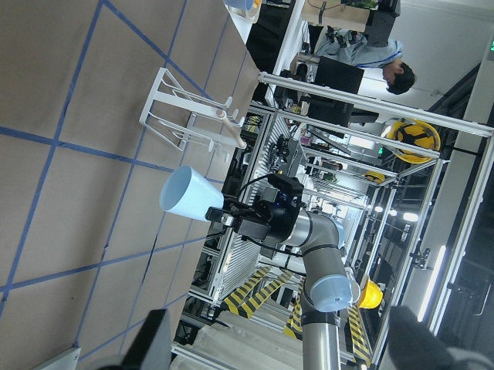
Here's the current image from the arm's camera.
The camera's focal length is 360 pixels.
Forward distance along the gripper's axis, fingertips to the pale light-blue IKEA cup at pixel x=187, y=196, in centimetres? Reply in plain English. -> 38.8 centimetres ahead.
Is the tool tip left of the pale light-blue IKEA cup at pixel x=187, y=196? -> No
